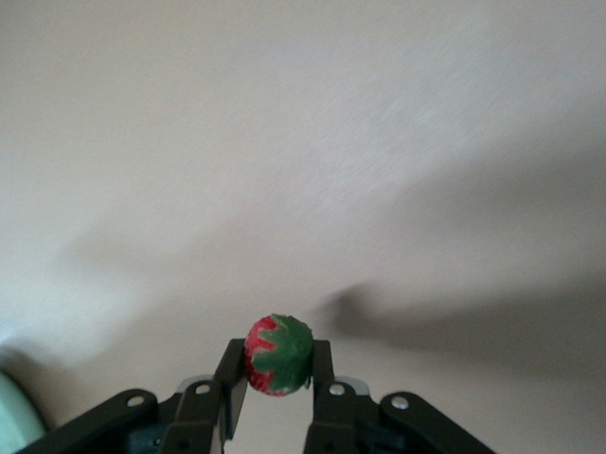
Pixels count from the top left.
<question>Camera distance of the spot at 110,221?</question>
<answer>The camera sees the spot at 110,221 at a depth of 26 cm.</answer>
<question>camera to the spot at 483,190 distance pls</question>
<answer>The spot at 483,190 is at a depth of 15 cm.</answer>
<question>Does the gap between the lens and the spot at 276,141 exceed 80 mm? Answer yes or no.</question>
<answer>yes</answer>
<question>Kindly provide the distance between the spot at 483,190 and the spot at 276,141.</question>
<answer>Measured in 3D, the distance from the spot at 483,190 to the spot at 276,141 is 10 cm.</answer>
